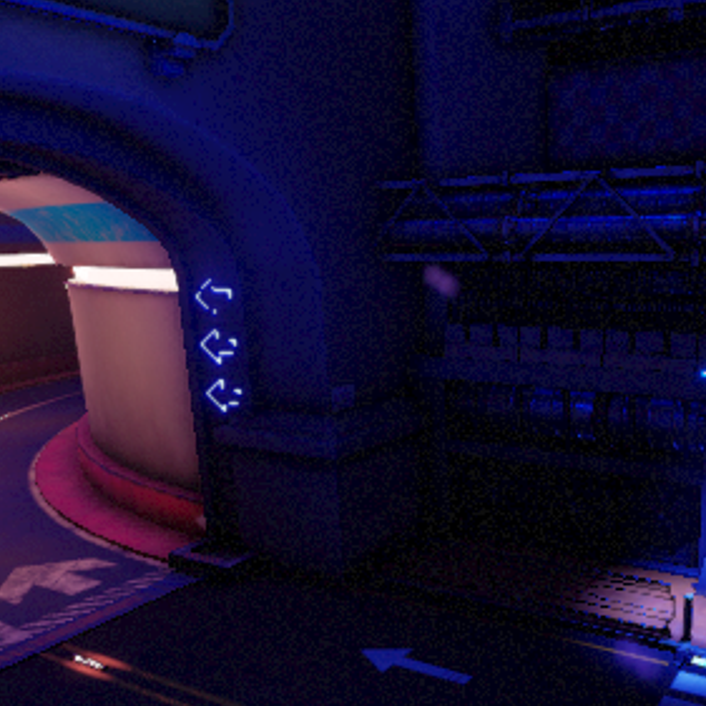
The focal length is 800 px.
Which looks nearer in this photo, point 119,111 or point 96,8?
point 96,8

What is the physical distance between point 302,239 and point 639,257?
846 centimetres

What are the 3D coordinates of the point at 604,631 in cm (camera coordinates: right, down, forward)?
(592, 663, 1775)

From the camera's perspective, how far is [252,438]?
23317mm

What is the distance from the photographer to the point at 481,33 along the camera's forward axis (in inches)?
948

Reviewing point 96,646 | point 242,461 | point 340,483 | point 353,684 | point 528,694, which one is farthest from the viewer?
point 242,461

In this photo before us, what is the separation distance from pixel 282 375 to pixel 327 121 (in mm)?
6776

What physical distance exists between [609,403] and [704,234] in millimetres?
5694

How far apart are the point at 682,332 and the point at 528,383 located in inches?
183

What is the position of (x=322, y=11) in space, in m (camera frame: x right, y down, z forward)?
(-0.49, -8.34, 21.65)

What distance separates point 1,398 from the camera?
55.6 meters

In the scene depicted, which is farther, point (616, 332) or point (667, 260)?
point (616, 332)

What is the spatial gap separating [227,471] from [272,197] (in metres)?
8.64

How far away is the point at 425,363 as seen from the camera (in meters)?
24.6

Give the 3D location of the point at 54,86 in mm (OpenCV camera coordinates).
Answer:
(-5266, -4791, 17118)

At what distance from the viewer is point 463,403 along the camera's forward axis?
24.3 meters

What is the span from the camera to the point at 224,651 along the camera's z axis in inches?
756

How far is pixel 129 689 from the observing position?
1800 centimetres

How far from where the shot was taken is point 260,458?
77.6 feet

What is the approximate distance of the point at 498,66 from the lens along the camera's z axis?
24.3 metres

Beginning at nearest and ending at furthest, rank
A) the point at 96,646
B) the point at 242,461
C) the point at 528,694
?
the point at 528,694 → the point at 96,646 → the point at 242,461

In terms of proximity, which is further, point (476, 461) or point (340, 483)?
point (476, 461)

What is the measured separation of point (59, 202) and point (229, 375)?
24.4 feet
